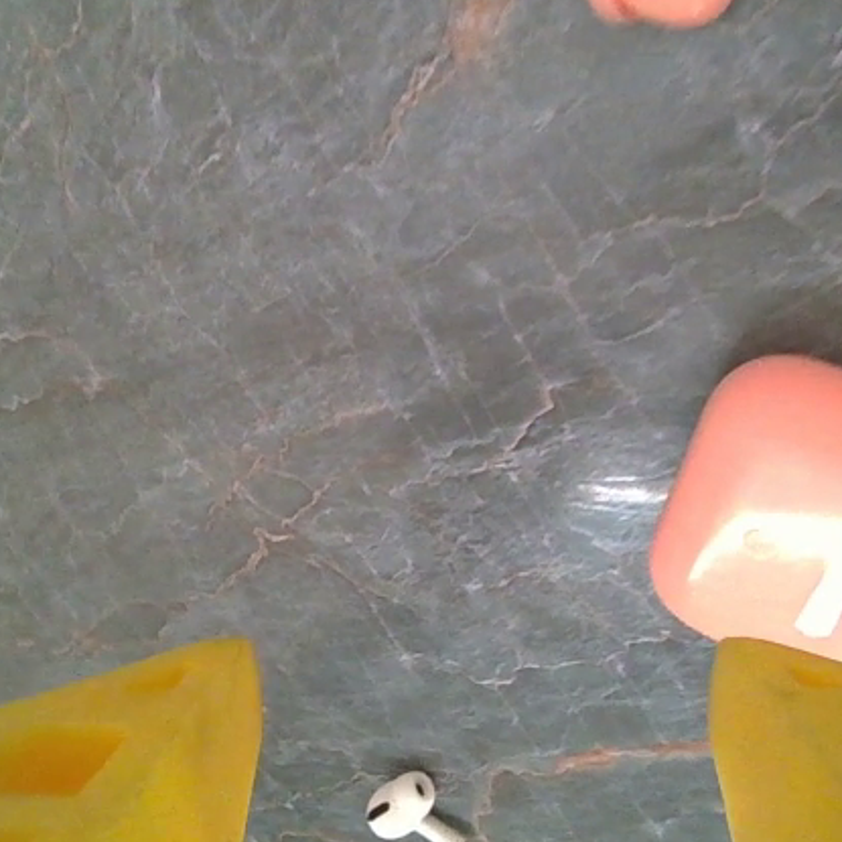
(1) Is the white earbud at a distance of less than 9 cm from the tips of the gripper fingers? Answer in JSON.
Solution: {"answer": false}
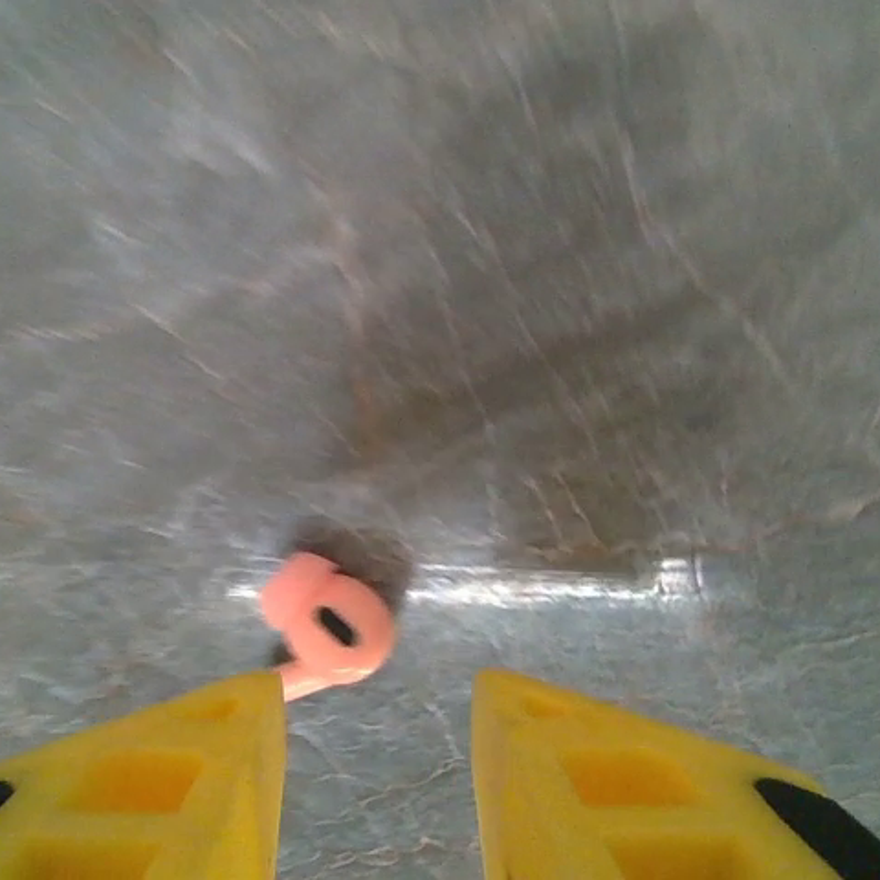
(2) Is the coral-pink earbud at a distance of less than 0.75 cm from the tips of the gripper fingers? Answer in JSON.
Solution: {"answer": false}
